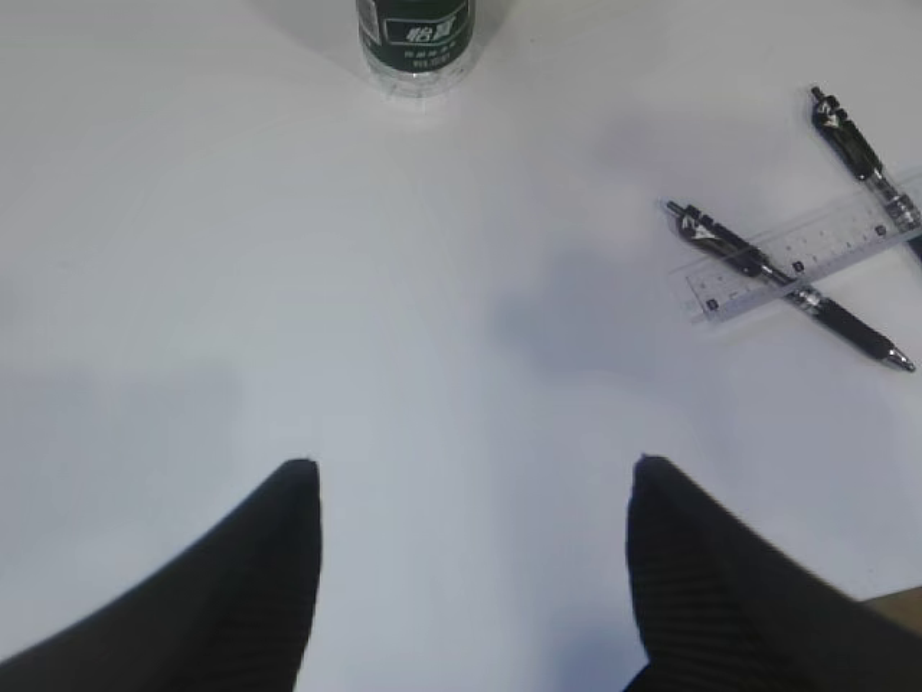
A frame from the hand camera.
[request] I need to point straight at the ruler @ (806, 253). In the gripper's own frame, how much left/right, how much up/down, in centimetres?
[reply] Move 17.7 cm right and 2.8 cm down.
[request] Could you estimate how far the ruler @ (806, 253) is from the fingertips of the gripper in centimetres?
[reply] I estimate 31.8 cm.
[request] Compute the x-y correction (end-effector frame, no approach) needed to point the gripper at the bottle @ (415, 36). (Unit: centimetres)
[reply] About 2.6 cm left and 7.8 cm up.
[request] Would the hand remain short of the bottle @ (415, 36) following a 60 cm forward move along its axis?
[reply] No
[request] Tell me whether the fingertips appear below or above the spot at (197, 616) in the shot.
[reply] In the shot, the fingertips are above the spot at (197, 616).
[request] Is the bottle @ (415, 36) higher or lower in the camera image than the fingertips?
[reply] In the camera image, the bottle @ (415, 36) appears higher than the fingertips.
